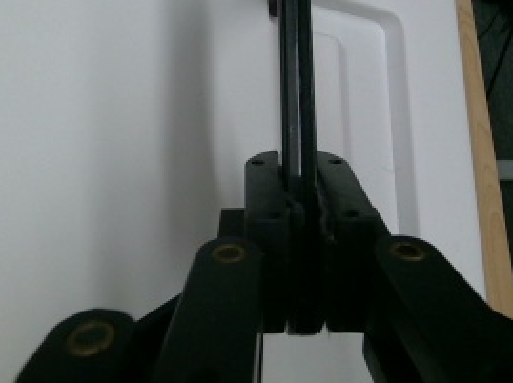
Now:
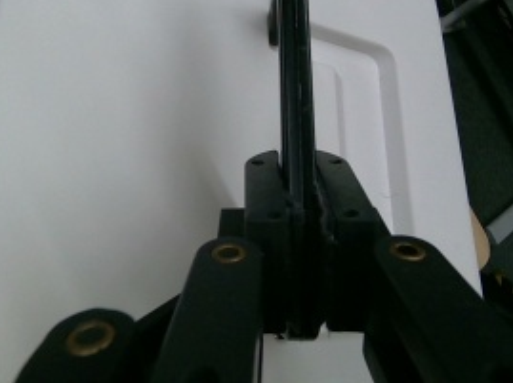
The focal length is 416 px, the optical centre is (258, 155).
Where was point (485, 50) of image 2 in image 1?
out of view
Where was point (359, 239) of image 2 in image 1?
on the gripper
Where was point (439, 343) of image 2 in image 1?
on the gripper
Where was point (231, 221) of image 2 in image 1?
on the gripper
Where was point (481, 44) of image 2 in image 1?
out of view
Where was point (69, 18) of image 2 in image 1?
out of view
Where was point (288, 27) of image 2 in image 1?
moved
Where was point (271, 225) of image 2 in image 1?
on the gripper
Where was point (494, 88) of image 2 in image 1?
out of view
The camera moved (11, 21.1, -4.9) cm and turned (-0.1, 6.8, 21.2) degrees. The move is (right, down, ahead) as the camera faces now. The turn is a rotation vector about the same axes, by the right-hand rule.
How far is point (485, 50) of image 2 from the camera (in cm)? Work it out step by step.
Match in image 1: out of view, so can't triangulate
Estimated depth ≈ 178.9 cm
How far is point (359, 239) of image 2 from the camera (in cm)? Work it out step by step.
Match in image 1: it moves with the camera, so can't triangulate
Estimated depth ≈ 7.7 cm
